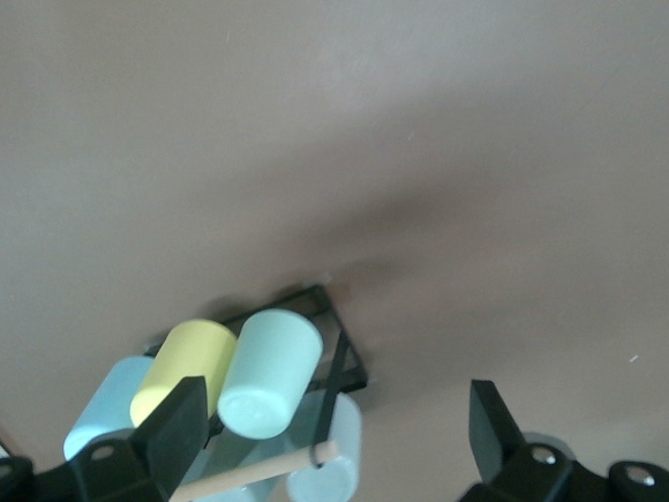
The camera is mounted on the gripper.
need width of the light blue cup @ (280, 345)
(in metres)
Around 0.06 metres.
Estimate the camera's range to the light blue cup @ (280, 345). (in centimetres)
Around 36 centimetres.
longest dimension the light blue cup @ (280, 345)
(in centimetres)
Around 10 centimetres.
